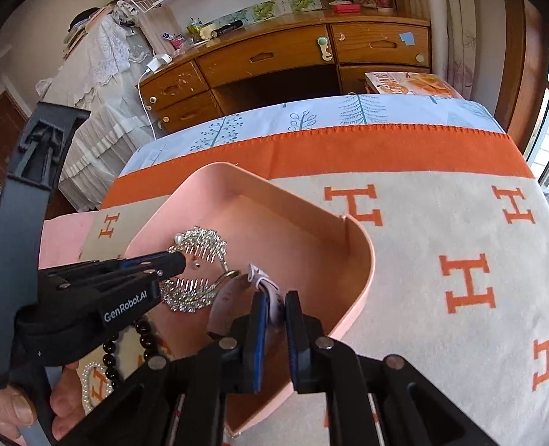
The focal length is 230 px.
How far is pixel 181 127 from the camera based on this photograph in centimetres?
99.2

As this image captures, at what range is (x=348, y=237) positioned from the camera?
14.0 centimetres

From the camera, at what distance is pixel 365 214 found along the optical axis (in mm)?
178

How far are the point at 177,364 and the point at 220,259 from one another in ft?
0.413

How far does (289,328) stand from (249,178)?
130mm

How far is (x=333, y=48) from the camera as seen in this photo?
587 millimetres

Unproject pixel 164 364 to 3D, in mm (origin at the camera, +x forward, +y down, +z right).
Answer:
(62, 48, -38)

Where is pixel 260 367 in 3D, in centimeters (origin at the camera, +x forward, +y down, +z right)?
(7.0, 5.0, -0.5)

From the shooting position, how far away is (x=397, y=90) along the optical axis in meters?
0.436

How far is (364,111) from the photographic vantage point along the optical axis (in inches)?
10.26

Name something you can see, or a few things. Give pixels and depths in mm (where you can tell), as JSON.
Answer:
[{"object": "pearl bracelet", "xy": [90, 386]}, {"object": "pale pink watch band", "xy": [230, 295]}, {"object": "box floor", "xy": [294, 242], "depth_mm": 180}]

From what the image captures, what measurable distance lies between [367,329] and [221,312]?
100 millimetres

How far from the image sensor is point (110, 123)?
2.835 feet

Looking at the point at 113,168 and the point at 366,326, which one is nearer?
the point at 366,326

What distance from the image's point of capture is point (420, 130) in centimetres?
21.1

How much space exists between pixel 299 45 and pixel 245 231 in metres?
0.731

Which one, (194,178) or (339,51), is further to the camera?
(339,51)

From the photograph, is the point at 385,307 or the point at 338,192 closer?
the point at 385,307
